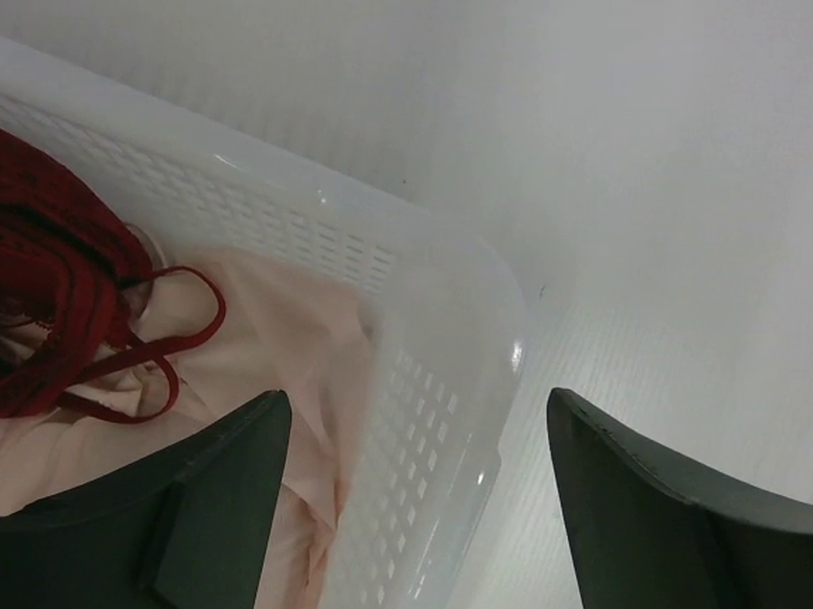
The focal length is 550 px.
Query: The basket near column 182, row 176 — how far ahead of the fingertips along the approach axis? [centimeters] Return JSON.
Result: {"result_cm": 7.5}
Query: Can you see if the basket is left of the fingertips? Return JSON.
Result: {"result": true}
